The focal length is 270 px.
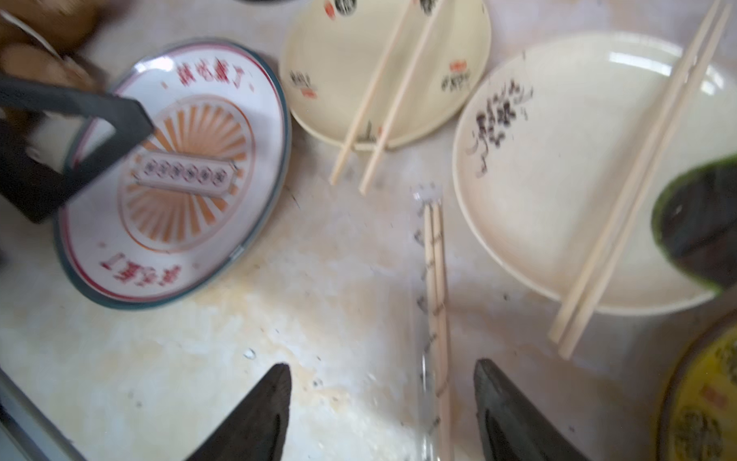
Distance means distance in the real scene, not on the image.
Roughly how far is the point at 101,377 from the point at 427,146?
280mm

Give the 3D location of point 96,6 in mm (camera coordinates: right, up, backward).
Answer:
(-277, 213, -289)

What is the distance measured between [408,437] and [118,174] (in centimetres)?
29.1

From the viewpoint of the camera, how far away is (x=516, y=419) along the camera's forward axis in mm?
72

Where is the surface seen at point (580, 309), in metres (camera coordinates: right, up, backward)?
(0.107, -0.037, -0.133)

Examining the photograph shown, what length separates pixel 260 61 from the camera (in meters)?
0.212

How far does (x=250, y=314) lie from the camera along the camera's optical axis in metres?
0.187

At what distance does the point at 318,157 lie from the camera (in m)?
0.206

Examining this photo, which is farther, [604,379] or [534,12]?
[534,12]

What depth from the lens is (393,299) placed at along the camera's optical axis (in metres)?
0.169

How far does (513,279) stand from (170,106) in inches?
11.88

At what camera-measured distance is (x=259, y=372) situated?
0.176 meters

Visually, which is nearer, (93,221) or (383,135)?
(383,135)

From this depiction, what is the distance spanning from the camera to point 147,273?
0.663ft

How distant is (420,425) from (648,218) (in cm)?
16.2

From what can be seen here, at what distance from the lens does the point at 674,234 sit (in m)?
0.130

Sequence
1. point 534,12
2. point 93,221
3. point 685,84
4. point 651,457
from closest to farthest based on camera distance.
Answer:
point 651,457 < point 685,84 < point 534,12 < point 93,221

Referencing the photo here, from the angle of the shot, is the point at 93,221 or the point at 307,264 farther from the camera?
the point at 93,221

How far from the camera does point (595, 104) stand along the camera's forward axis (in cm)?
16.3

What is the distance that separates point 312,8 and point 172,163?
0.166 metres

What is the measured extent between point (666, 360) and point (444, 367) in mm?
108

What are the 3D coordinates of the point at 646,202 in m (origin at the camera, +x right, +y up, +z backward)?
(0.152, 0.014, -0.142)

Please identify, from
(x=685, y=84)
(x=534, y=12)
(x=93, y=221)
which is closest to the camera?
(x=685, y=84)
